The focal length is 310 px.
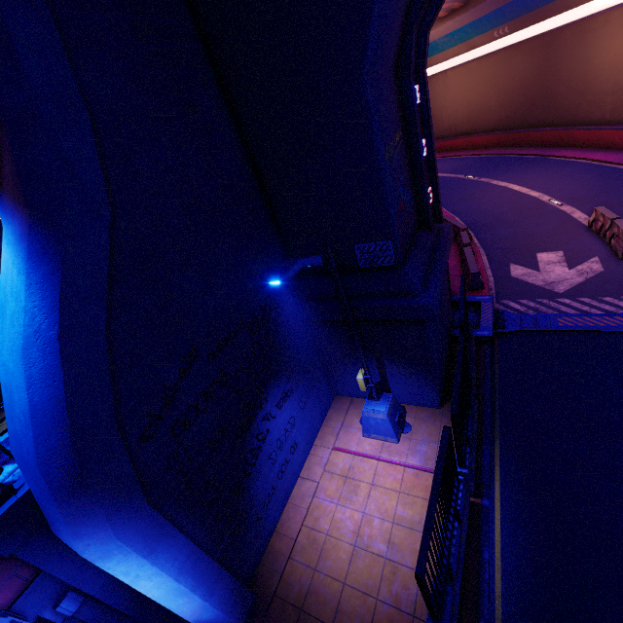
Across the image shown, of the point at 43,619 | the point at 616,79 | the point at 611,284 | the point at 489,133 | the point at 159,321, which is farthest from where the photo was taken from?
the point at 489,133

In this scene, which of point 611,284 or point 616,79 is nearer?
point 611,284

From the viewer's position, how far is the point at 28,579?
5.20 metres

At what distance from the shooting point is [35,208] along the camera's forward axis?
3814 millimetres

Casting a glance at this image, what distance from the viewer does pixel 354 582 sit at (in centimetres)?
643

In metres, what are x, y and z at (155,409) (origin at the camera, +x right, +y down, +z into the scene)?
(-2.59, 1.62, 5.16)

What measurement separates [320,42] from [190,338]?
5.70 metres

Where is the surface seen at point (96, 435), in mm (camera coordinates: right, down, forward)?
(-2837, 1640, 4117)

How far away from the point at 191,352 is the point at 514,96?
35141 mm

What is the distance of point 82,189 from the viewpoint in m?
4.02

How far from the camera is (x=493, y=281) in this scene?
44.2ft

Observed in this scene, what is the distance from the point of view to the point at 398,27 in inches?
249

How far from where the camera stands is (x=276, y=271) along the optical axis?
514cm

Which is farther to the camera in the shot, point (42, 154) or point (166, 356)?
point (166, 356)

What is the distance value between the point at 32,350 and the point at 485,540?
842cm

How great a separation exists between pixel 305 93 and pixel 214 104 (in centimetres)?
190

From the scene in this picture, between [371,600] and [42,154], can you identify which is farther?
[371,600]

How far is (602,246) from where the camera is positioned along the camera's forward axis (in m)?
13.0

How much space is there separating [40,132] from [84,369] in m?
2.91

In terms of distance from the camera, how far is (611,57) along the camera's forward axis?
19531 mm

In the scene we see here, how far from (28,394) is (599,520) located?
9.90 m

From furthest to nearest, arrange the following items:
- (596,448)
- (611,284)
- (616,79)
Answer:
1. (616,79)
2. (611,284)
3. (596,448)

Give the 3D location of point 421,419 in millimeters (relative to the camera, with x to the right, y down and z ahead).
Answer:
(3159, 3102, 8984)
